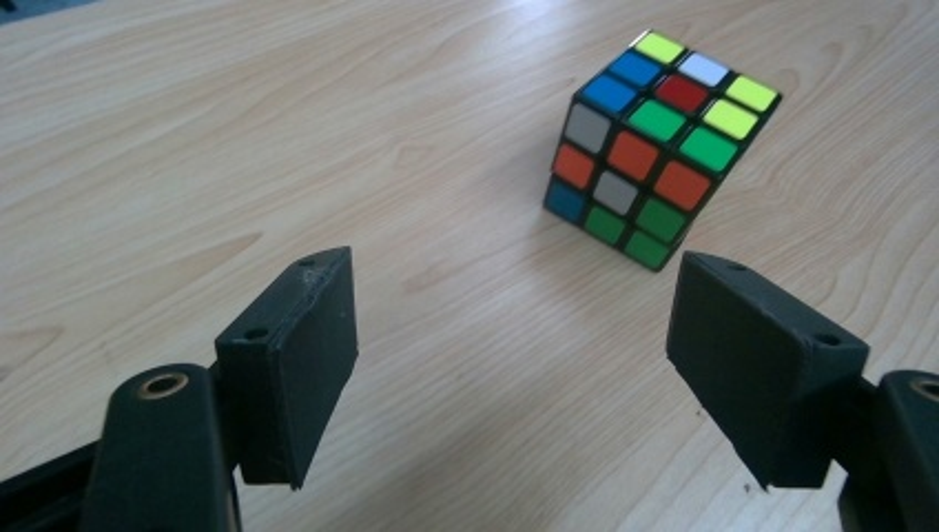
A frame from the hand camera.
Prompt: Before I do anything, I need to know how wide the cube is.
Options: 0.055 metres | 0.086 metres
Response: 0.055 metres

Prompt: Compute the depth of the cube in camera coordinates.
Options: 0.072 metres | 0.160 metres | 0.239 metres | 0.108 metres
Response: 0.160 metres

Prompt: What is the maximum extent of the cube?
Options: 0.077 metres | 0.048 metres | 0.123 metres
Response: 0.077 metres

